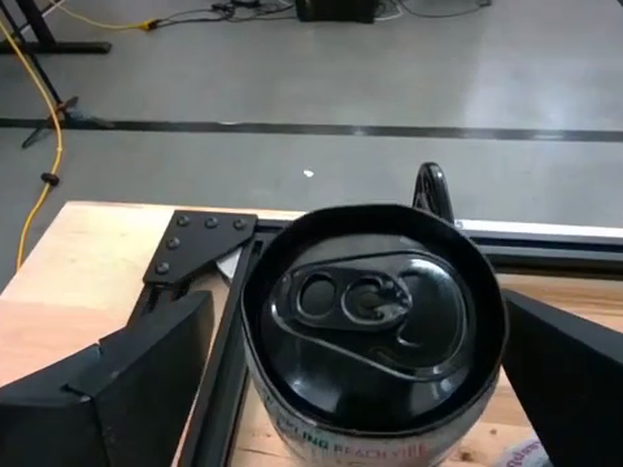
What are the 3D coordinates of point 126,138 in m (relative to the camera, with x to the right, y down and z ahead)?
(-0.823, -0.424, 1.878)

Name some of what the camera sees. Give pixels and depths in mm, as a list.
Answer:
- pink-and-white can (373, 330): 80 mm

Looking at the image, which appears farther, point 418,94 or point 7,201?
point 418,94

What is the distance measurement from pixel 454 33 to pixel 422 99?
0.681m

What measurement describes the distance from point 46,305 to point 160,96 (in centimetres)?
202.4

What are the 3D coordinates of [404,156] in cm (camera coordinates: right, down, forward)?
(36.6, -30.4, 165.9)

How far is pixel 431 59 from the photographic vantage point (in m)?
2.124

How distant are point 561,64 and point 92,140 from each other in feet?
7.301

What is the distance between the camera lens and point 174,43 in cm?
244.9

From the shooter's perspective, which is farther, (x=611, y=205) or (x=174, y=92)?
(x=174, y=92)

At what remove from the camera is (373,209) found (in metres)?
0.098

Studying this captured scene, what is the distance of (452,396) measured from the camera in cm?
7.5

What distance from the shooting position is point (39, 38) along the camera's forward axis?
243.9cm

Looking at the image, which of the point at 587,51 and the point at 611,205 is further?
the point at 587,51

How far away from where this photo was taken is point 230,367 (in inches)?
8.92

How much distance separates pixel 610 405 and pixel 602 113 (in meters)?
2.112

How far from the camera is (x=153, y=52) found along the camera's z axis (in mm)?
2394

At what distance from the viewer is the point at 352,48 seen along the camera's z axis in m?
2.255
